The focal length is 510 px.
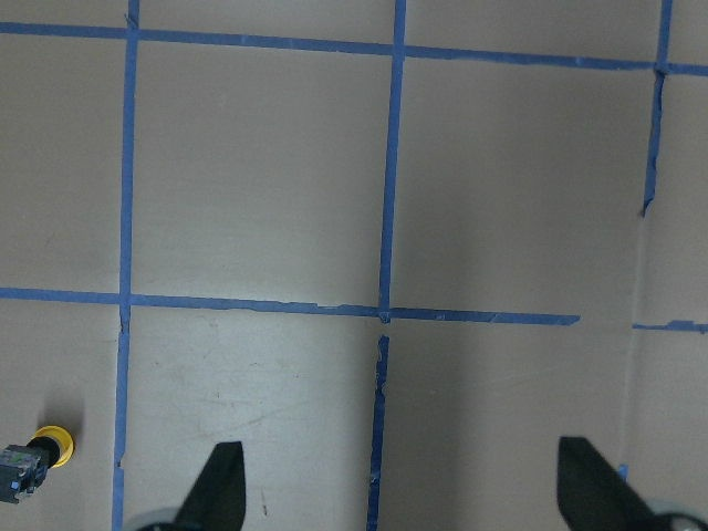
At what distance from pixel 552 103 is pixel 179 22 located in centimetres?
34.9

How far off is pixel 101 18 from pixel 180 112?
10.8 centimetres

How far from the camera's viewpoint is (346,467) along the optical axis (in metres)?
0.491

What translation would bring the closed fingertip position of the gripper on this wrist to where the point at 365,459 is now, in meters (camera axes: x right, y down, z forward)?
(-0.004, 0.126, 0.331)

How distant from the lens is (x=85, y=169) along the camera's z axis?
46.6cm

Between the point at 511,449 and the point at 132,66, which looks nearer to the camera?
the point at 132,66

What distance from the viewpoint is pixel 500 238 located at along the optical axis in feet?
1.588

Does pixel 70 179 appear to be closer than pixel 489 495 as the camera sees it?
Yes

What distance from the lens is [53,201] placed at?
0.466 metres

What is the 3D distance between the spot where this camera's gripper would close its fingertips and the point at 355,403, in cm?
33.5

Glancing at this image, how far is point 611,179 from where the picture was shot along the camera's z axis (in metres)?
0.485

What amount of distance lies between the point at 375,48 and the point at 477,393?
1.105 feet

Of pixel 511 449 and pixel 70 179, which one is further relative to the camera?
pixel 511 449

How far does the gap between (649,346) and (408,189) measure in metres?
0.279

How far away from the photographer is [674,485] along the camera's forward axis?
505 mm

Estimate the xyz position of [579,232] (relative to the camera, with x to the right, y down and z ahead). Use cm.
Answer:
(21.1, -3.3, 48.7)

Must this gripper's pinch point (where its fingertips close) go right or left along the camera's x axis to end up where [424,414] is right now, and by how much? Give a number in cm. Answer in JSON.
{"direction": "right", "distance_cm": 5.2}

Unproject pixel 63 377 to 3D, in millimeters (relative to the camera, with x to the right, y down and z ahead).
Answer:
(-273, 102, 476)

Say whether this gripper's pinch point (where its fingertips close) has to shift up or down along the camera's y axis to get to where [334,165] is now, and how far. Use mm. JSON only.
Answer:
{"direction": "up", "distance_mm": 152}

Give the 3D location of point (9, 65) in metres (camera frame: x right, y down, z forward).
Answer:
(-0.312, -0.181, 0.458)

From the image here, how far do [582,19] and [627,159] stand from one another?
137mm

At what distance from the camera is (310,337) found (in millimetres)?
482

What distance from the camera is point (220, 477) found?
125 mm

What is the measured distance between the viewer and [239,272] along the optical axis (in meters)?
0.476
